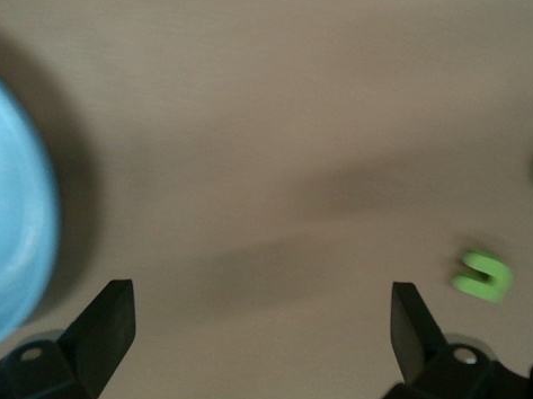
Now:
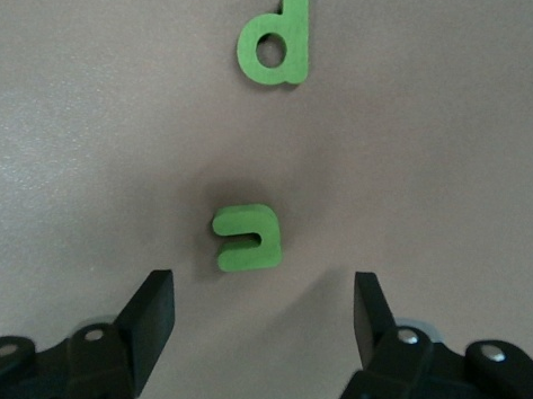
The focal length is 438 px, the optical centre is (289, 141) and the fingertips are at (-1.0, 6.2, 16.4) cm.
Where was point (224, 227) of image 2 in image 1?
[472, 261]
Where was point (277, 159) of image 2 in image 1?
out of view
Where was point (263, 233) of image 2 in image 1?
[493, 278]
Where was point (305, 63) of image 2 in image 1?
out of view
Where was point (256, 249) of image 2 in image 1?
[482, 285]
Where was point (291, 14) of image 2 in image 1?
out of view
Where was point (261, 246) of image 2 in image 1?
[488, 284]
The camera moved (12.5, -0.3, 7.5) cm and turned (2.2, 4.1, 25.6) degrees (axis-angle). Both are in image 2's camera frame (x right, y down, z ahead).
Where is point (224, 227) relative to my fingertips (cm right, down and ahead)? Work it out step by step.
Match in image 1: (472, 261)
Lens distortion: small
With the camera's turn undone = (472, 261) rotated by (-2.2, -4.1, -25.6) degrees = (475, 192)
Parallax in x = 475 - 224 = 251 px
Pixels from centre = 475 - 289 = 186 px
Depth = (focal length * move right - pixels from centre * move ahead) / parallax = (438 * 12.5 - 186 * 7.5) / 251 = (5475 - 1395) / 251 = 4080 / 251 = 16.3 cm
Right of the camera = (x - centre x) * depth / focal length = (224 - 289) * 16.3 / 438 = -2.4 cm
Down from the camera = (y - centre y) * depth / focal length = (227 - 141) * 16.3 / 438 = 3.2 cm
From the fingertips = (right, down, depth) - fingertips = (-2.4, 3.2, 16.3) - (-1.0, 6.2, 16.4) = (-1.4, -3.0, -0.1) cm
If I closed now, would that point be between the fingertips? no
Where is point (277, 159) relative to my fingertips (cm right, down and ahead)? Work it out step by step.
Match in image 1: out of view, so can't triangulate
Depth ~ 16.4 cm
Right of the camera = (x - centre x) * depth / focal length = (277 - 289) * 16.4 / 438 = -0.4 cm
Down from the camera = (y - centre y) * depth / focal length = (159 - 141) * 16.4 / 438 = 0.7 cm
From the fingertips = (right, down, depth) - fingertips = (-0.4, 0.7, 16.4) - (-1.0, 6.2, 16.4) = (0.6, -5.5, 0.0) cm
If I closed now, would that point be between the fingertips? no
